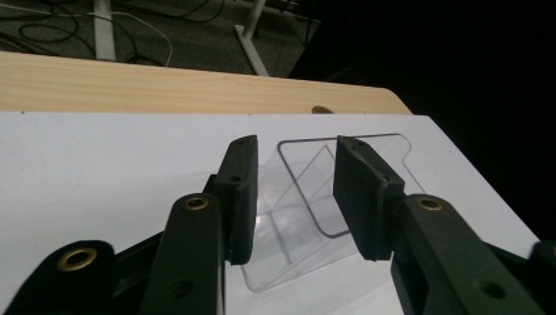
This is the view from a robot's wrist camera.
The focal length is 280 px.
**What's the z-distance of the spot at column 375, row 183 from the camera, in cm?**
7.9

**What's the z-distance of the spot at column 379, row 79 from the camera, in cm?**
129.2

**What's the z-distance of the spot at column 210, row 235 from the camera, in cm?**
6.2

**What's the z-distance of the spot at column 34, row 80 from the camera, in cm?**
26.3

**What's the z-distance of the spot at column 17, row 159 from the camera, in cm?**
19.6

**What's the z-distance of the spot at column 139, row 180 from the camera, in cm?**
22.2

